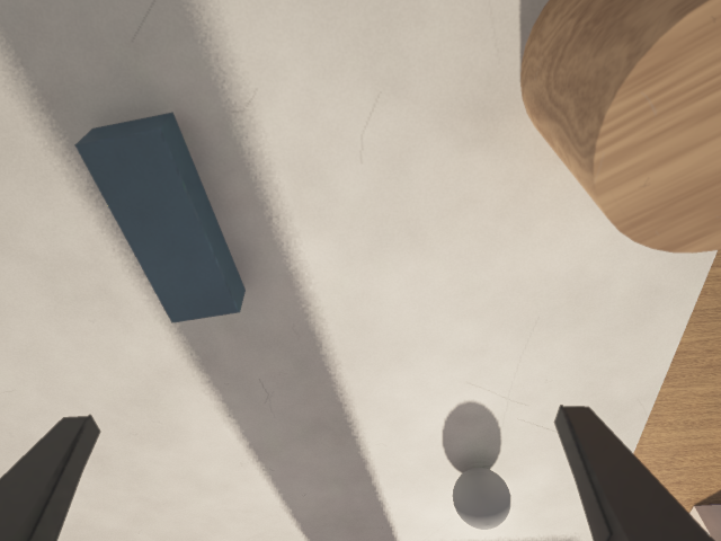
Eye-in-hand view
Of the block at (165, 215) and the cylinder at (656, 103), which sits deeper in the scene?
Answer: block
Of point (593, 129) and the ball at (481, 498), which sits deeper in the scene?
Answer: ball at (481, 498)
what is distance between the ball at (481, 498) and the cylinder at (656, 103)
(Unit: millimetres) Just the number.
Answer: 213
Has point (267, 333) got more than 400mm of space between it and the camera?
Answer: nope
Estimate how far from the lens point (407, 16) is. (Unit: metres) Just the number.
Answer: 0.148
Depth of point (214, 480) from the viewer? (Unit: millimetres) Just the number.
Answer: 284
